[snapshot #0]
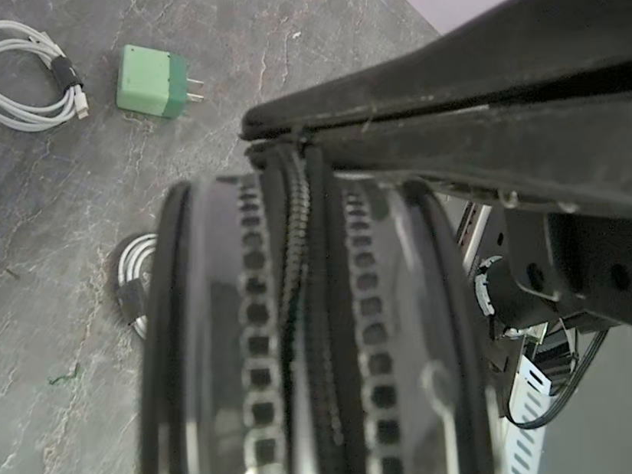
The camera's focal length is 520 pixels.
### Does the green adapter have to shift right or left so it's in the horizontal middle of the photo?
right

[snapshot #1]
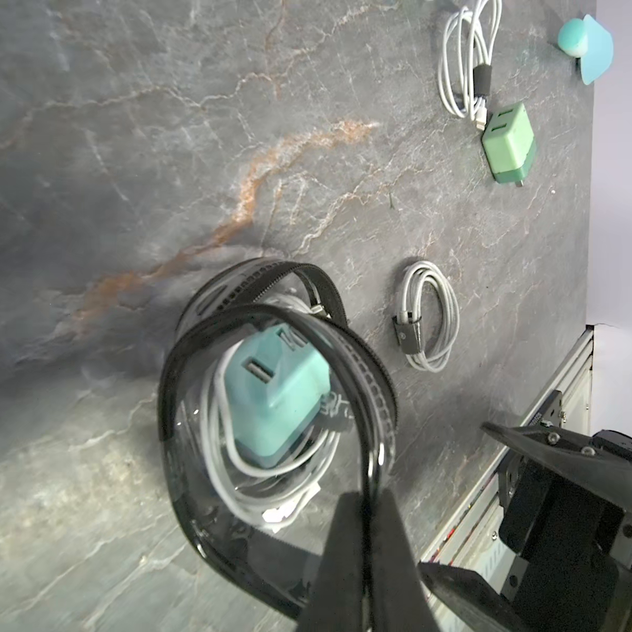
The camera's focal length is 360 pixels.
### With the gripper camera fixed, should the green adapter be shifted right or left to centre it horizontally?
left

